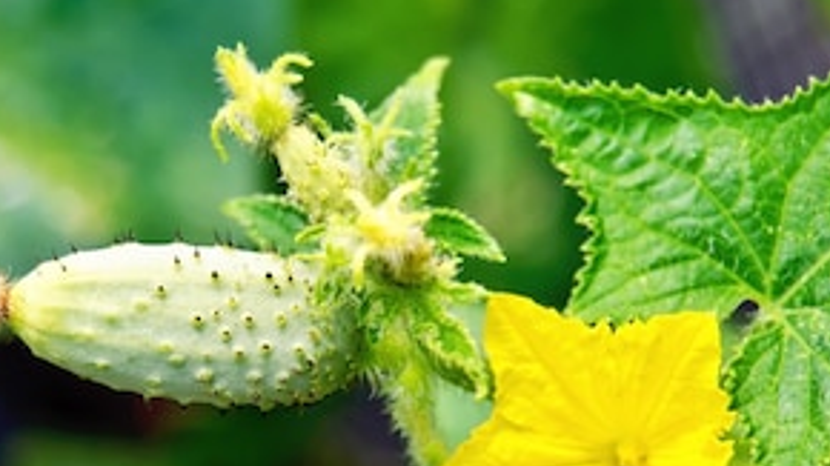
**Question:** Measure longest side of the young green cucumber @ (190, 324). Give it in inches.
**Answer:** 1.7 inches

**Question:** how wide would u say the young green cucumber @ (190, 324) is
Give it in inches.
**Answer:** 0.7 inches

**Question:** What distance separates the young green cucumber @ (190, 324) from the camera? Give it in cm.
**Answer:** 36.6 centimeters

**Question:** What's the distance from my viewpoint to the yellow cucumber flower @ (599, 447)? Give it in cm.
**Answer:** 36.7 centimeters

